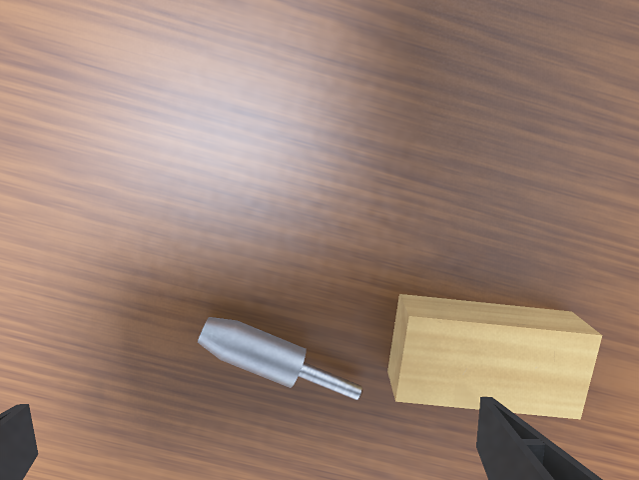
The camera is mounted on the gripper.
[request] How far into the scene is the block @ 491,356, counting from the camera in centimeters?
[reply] Roughly 12.1 cm.
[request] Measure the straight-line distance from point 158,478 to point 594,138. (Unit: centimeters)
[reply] Roughly 14.8 cm.
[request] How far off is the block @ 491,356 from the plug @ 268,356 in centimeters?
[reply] Roughly 5.4 cm.
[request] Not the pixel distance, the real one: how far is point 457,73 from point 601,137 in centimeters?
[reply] Roughly 3.9 cm.
